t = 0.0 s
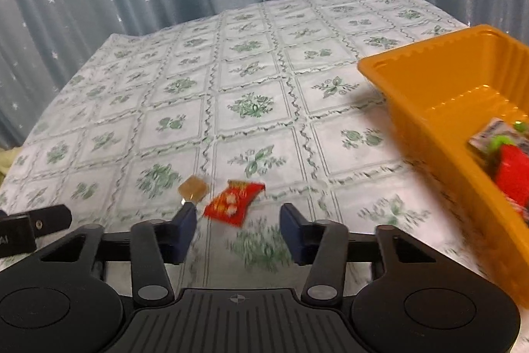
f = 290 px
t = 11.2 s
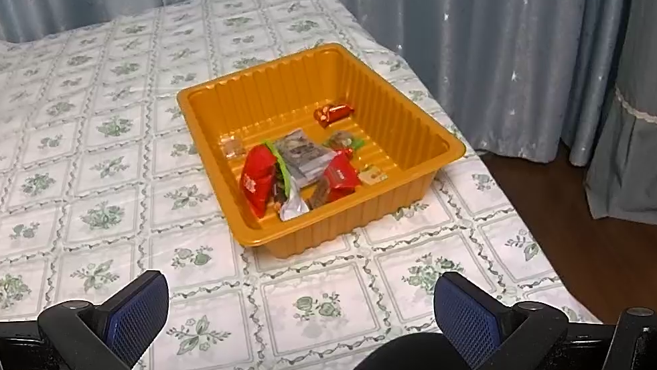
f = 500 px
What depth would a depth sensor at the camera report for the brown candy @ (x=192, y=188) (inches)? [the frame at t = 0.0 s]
9.9 inches
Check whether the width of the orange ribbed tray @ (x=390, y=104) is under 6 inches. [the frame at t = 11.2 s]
No
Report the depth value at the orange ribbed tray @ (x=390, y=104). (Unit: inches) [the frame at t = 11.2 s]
20.6 inches
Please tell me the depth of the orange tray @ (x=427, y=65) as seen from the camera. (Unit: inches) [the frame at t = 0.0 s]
9.1 inches
